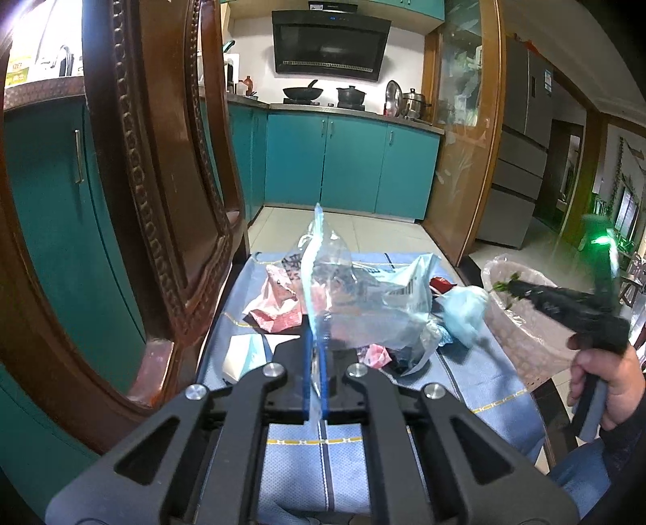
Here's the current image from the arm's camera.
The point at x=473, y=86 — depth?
About 43.2 inches.
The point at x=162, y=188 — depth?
About 7.8 inches.
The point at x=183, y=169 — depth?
About 10.1 inches.
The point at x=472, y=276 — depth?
About 51.0 inches.
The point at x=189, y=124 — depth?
About 11.0 inches.
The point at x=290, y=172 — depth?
About 71.3 inches.
